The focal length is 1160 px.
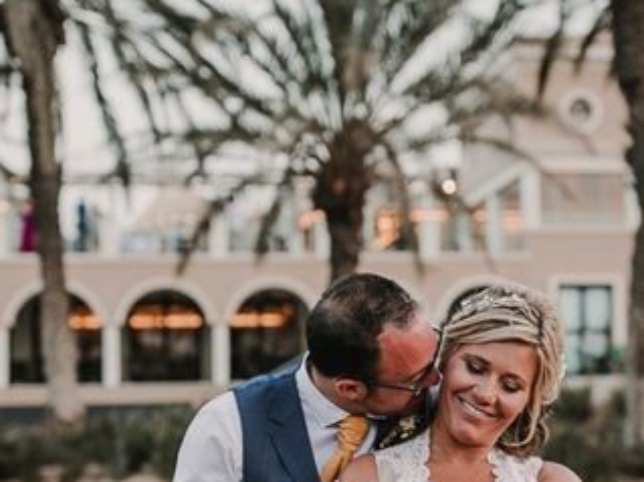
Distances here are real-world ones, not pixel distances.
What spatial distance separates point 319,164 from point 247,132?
128 centimetres

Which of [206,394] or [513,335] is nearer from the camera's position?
[513,335]

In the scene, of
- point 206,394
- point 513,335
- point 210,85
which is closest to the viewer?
point 513,335

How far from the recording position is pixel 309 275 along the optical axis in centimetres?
3528

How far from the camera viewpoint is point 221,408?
8.51 ft

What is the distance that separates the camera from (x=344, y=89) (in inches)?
719

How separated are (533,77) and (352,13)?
18.6 m

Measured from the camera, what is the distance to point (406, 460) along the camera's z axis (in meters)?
2.49

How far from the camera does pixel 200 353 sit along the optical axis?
36.6 metres

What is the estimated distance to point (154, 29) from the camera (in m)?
18.0

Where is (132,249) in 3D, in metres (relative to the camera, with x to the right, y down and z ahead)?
(-5.68, 0.26, 34.98)

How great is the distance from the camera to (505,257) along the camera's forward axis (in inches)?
1372

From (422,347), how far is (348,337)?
6.4 inches

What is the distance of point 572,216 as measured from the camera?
117ft

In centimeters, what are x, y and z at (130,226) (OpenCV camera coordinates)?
(-585, -42, 3571)

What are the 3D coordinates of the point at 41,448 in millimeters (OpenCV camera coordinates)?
(-4157, 3082, 17130)

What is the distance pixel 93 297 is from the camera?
3424 cm

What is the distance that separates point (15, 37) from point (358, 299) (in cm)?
1414

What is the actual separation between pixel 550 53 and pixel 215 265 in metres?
17.9

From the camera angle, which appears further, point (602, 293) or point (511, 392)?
point (602, 293)

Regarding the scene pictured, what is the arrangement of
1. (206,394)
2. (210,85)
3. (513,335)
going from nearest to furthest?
1. (513,335)
2. (210,85)
3. (206,394)

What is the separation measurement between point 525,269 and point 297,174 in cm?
1715

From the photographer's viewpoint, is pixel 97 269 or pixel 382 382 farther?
pixel 97 269
